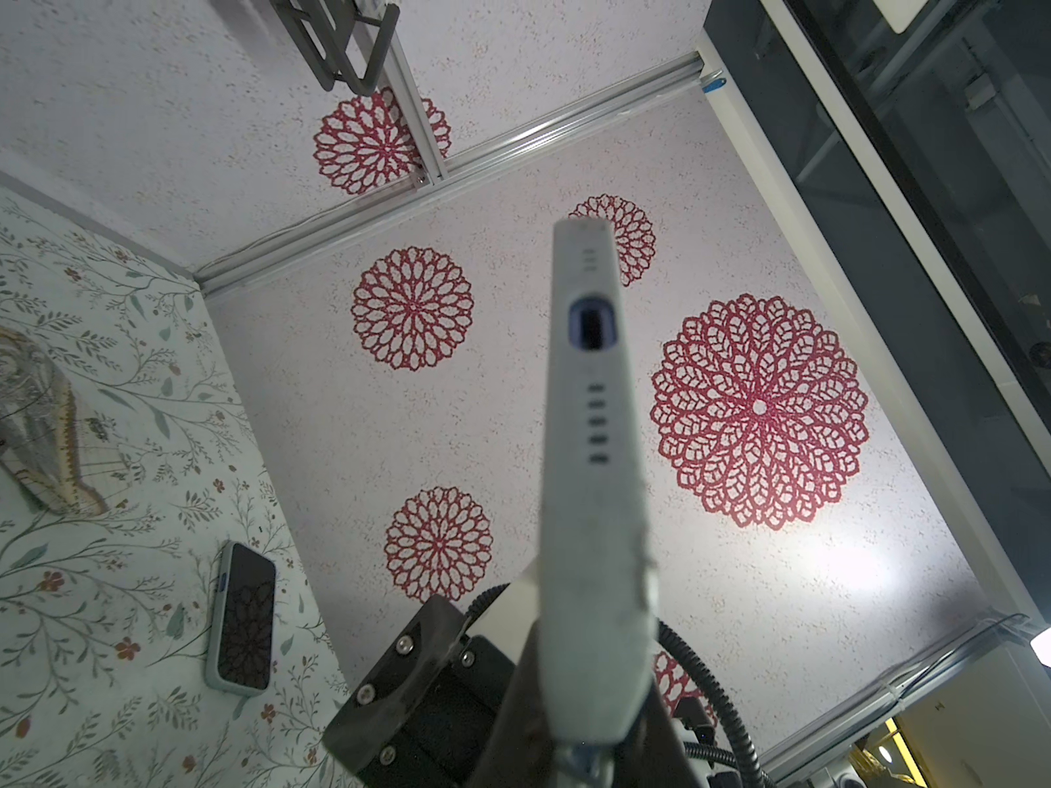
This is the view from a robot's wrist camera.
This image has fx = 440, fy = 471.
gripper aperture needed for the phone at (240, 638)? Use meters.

0.066 m

